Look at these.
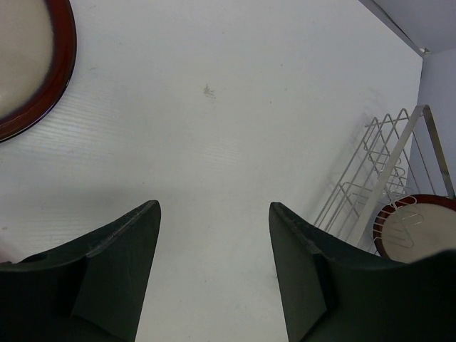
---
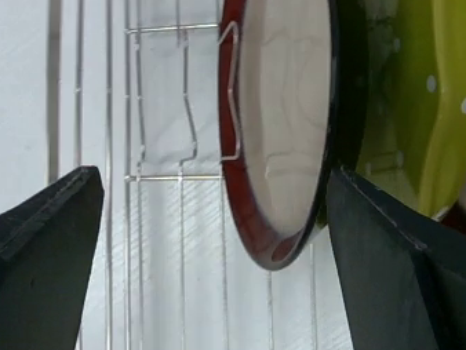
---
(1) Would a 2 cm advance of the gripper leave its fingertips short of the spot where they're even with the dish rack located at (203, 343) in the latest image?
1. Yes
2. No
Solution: 1.
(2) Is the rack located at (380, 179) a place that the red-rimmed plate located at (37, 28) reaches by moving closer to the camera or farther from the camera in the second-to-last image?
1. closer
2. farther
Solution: 2.
